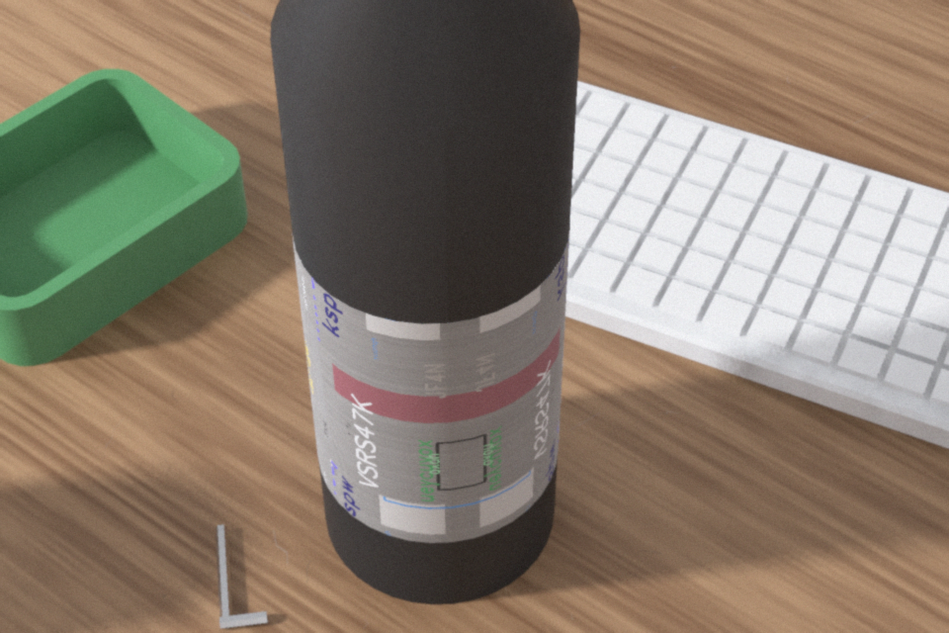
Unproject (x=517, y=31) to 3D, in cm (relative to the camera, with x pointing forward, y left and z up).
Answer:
(46.1, -1.1, 7.6)

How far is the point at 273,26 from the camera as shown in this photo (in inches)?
19.19

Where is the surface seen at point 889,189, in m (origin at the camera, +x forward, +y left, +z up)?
(0.755, -0.181, 0.056)

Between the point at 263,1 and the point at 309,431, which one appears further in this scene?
the point at 263,1

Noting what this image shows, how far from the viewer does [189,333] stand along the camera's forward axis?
0.722 metres

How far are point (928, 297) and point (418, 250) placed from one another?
0.298 meters

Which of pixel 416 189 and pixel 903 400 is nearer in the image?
pixel 416 189

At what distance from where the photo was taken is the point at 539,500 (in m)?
0.619

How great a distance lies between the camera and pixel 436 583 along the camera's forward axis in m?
0.623

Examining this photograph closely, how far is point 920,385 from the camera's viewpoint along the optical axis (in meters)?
0.681

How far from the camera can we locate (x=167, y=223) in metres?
0.720

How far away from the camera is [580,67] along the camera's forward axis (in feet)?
2.744

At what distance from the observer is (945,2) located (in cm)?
86.9

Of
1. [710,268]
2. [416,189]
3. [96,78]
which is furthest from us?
[96,78]

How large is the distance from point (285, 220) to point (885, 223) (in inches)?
10.30

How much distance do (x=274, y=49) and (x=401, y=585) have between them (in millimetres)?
227

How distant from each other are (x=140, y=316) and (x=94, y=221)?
6.0 cm

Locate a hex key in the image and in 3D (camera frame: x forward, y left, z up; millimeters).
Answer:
(226, 587), at (634, 91, -99)
